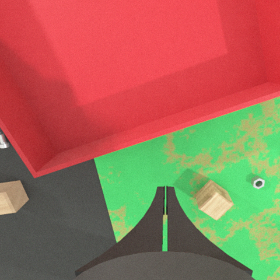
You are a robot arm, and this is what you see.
How far should the hand move laterally to line up with the block at <5, 198> in millimeters? Reply in plain English. Just about 125 millimetres to the left.
How far should the hand move laterally to line up with the nut at <258, 184> in millimeters? Reply in plain English. Just about 83 millimetres to the right.
How far should the hand move laterally to line up with the cube at <213, 200> in millimeters? Reply in plain English. Just about 39 millimetres to the right.
How far should the hand move laterally to line up with the bolt in millimeters? Reply in plain English. Just about 126 millimetres to the left.
Based on the hand-eye camera, up or down to aim at the bolt? Reply in plain English. Up from the camera's view.
